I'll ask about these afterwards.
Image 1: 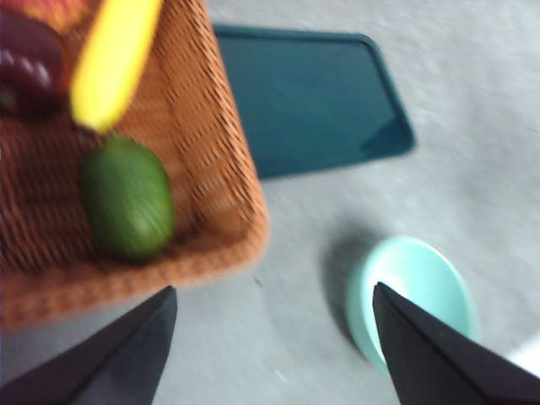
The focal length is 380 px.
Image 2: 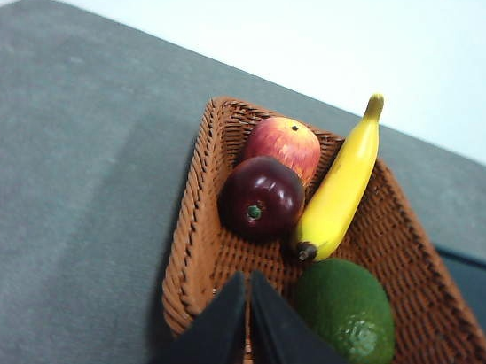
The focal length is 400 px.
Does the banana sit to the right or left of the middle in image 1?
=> left
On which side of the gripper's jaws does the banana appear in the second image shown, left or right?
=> right
